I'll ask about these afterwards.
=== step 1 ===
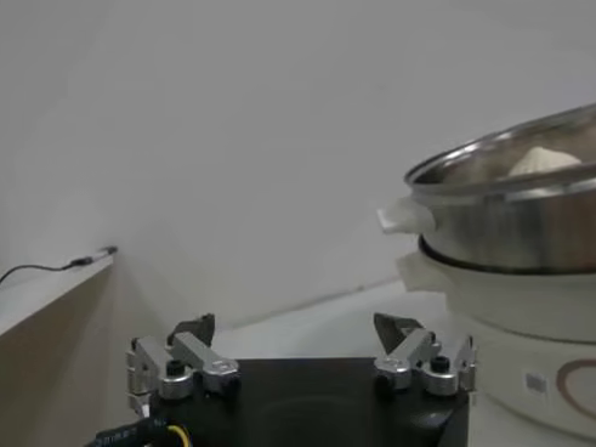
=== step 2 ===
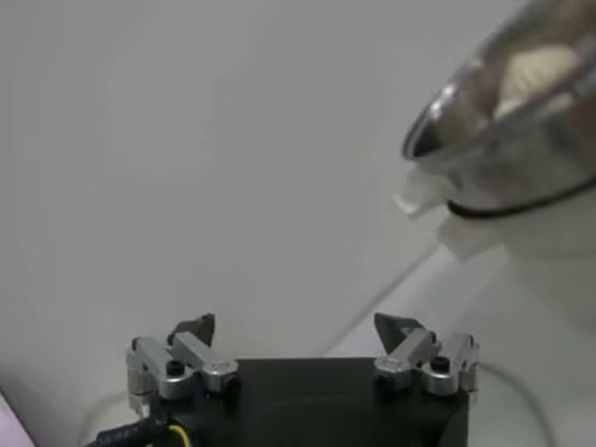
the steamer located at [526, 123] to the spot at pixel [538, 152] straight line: 22 mm
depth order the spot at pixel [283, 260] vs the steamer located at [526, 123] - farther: the spot at pixel [283, 260]
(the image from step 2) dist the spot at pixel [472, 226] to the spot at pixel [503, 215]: 41 mm
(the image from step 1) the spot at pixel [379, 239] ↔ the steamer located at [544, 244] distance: 451 mm
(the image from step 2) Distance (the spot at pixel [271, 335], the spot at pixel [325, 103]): 419 mm
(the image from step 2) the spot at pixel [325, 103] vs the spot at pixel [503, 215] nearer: the spot at pixel [503, 215]
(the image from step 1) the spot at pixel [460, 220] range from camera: 318 mm
